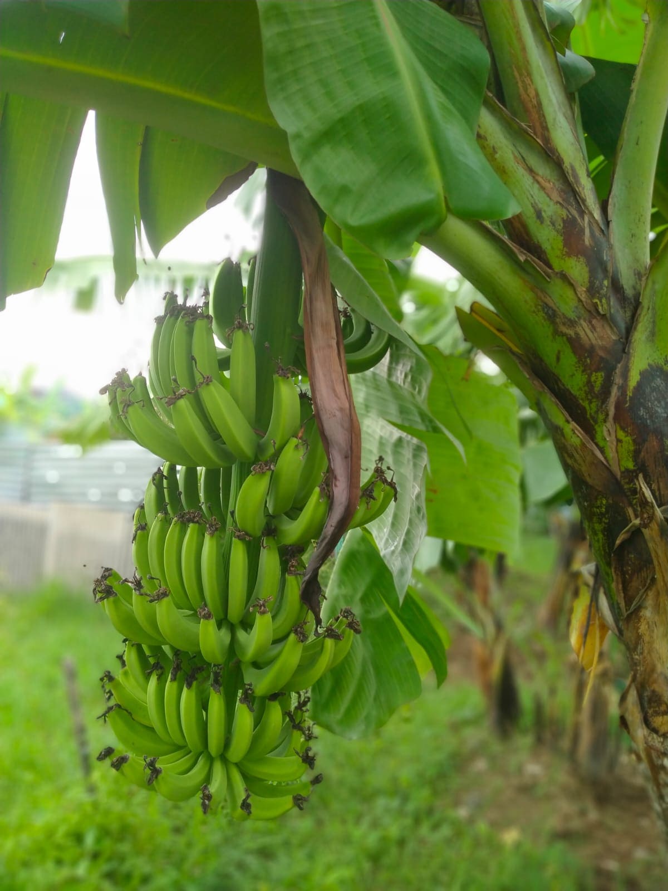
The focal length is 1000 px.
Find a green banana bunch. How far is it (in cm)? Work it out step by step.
Location: (222, 568)
Edge pixels: (214, 809), (231, 265)
Size in the image = √((231 − 214)² + (809 − 265)²) = 544 px
Physical size ≈ 68.2 cm
Distance from the camera = focal length × physical size / size in the image = 1000 × 68.2 / 544 = 125.4 cm
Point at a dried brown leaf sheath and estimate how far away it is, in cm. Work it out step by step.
Location: (323, 378)
Edge pixels: (301, 182), (319, 623)
Size in the image = √((319 − 301)² + (623 − 182)²) = 441 px
Physical size ≈ 53.4 cm
Distance from the camera = focal length × physical size / size in the image = 1000 × 53.4 / 441 = 121.1 cm
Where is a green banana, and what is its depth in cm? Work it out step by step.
Location: (243, 371)
Edge pixels: (240, 319), (251, 426)
Size in the image = √((251 − 240)² + (426 − 319)²) = 108 px
Physical size ≈ 13.7 cm
Distance from the camera = focal length × physical size / size in the image = 1000 × 13.7 / 108 = 126.9 cm
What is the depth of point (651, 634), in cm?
124.2
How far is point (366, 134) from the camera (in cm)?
116.0
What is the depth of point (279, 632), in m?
1.218
